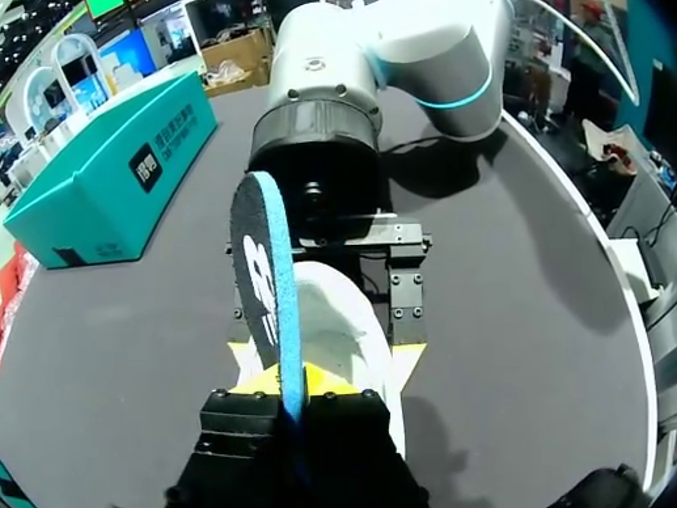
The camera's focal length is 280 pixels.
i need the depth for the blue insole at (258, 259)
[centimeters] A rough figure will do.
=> 11 cm.
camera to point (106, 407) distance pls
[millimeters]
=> 168 mm.
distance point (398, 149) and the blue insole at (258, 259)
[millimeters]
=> 326 mm.
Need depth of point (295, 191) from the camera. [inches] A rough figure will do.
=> 5 in.
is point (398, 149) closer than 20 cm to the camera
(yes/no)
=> No.
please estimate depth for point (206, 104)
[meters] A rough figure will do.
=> 0.45 m.
